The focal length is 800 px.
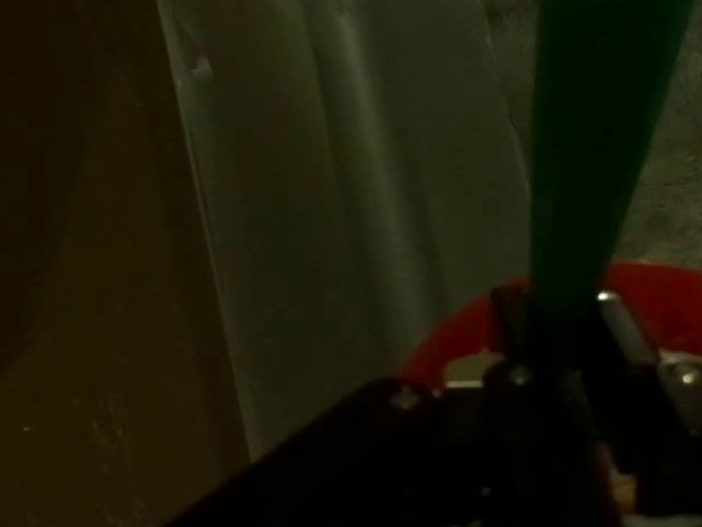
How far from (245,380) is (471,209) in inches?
3.46

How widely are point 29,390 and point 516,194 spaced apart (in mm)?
175

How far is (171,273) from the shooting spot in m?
0.351

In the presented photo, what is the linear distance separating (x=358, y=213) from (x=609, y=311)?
4.65 inches

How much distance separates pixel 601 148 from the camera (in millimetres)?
118

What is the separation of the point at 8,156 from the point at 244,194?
0.363 ft

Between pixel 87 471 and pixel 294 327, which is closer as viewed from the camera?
pixel 294 327

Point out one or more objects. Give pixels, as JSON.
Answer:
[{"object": "long green-handled spoon", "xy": [595, 100]}]

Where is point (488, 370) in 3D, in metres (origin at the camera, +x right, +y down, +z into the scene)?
(0.023, 0.018, 0.131)

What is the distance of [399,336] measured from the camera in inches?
9.83

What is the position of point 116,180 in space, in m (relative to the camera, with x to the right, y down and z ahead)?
(-0.098, -0.035, 0.349)

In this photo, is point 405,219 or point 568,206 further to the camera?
point 405,219

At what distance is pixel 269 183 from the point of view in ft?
0.853

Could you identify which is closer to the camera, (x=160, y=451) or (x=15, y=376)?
(x=15, y=376)

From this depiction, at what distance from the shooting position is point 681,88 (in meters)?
0.930

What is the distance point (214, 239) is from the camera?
0.260 metres

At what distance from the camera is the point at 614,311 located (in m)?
0.151

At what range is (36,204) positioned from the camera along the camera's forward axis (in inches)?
12.42
